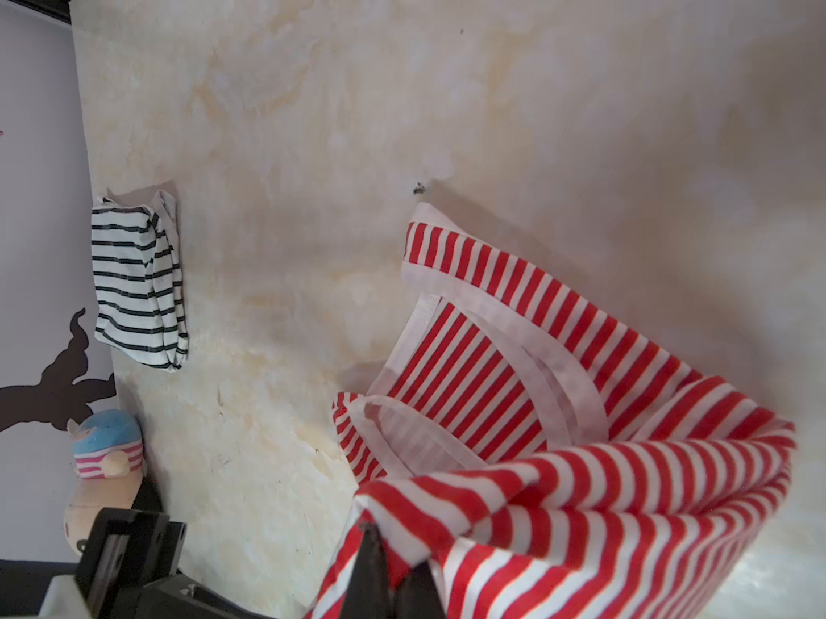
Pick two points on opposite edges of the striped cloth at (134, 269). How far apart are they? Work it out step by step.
Physical span ~ 15.7 cm
Edges: (129, 207), (144, 364)
Span in pixels = sqrt((144 - 129)**2 + (364 - 207)**2) = 158 px
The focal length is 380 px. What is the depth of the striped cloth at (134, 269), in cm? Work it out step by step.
Distance = focal length * physical span / span in pixels = 380 * 15.7 / 158 = 37.8 cm
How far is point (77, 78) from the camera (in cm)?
54.8
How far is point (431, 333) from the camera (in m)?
0.23
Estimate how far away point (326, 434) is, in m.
0.30
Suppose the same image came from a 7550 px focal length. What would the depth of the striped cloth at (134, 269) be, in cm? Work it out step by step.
Distance = focal length * physical span / span in pixels = 7550 * 15.7 / 158 = 750.2 cm
